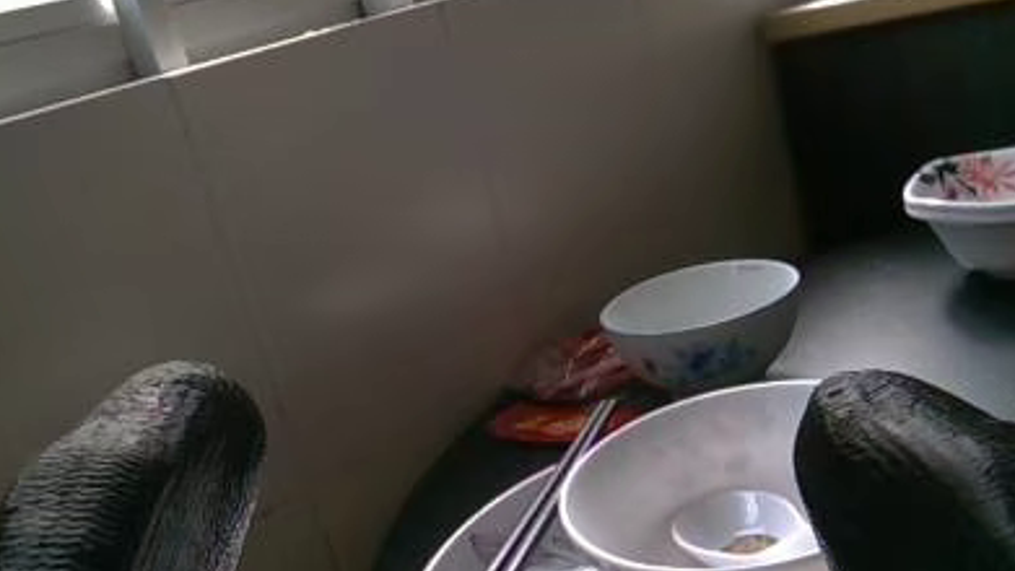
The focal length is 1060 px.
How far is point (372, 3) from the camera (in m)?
0.72
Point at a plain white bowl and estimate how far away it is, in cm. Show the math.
Position in the image: (676, 341)
Edge pixels: (615, 344), (796, 308)
Size in the image = √((796 − 615)² + (344 − 308)²) = 185 px
Real size ≈ 9.5 cm
Depth = focal length × real size / size in the image = 1060 × 9.5 / 185 = 54.4 cm
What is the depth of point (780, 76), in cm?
89.7
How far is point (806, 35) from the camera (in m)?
0.86
